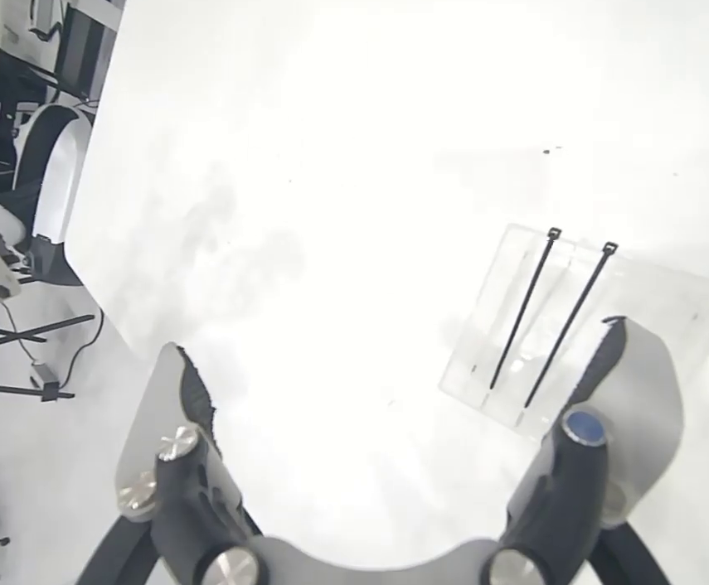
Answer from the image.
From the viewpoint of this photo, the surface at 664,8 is 17.8 cm away.
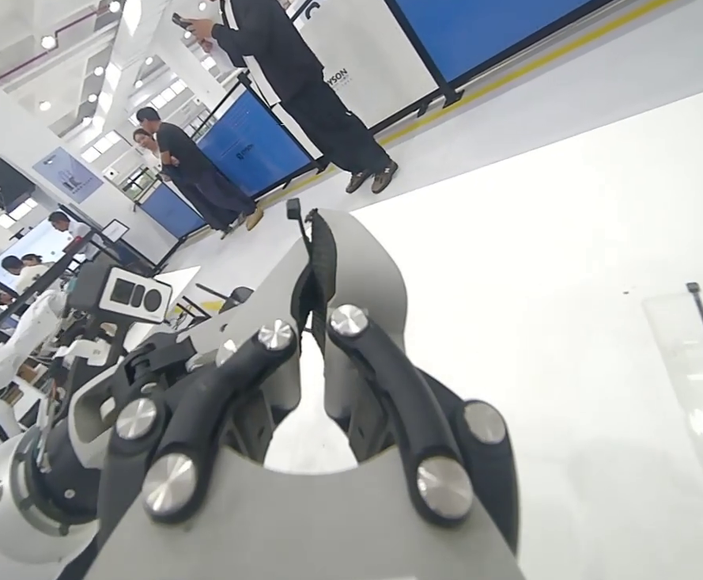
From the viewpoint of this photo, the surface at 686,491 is 20.2 cm away.
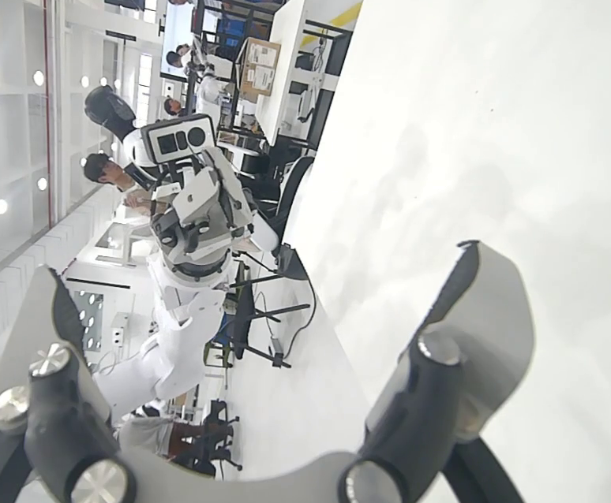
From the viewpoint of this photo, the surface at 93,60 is 499.3 cm away.
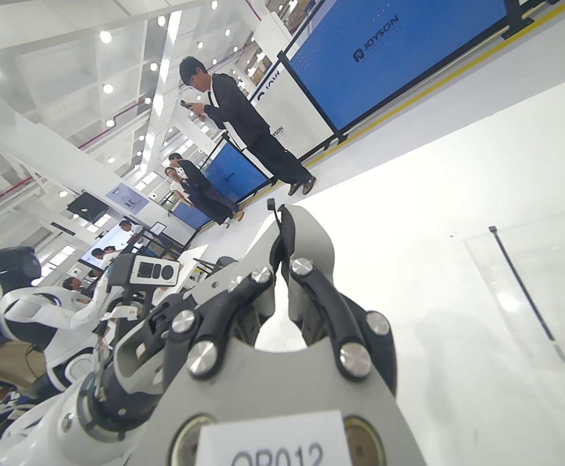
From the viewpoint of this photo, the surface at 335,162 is 216.9 cm away.
